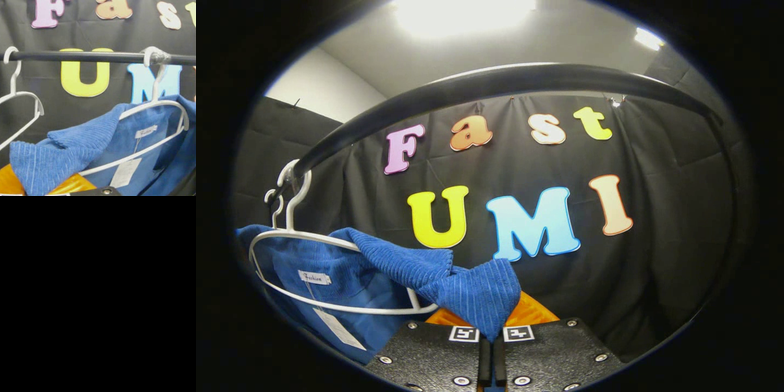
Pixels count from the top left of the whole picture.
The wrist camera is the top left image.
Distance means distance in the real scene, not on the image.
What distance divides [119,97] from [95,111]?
16.3 centimetres

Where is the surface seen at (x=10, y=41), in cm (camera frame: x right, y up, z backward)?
(-55.4, 41.7, -85.2)

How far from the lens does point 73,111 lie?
0.912 metres

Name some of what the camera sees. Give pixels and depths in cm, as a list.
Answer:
- black clothes rail [93,57]: 24.5 cm

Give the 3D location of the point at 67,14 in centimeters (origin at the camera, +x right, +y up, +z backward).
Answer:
(-15.5, 60.0, -87.4)

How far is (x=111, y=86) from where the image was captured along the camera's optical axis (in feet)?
3.050

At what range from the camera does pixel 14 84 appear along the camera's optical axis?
25.9 cm

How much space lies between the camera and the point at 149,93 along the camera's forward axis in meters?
0.927

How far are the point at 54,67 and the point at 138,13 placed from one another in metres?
0.692

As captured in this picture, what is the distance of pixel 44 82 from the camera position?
0.890 meters

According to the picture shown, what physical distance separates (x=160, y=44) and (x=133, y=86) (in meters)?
0.368

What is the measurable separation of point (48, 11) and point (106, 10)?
0.382 metres

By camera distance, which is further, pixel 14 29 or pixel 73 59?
pixel 14 29

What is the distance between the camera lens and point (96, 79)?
0.919 m

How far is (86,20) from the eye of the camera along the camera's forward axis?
35.23 inches

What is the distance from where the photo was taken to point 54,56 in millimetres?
243

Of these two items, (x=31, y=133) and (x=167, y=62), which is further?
(x=31, y=133)
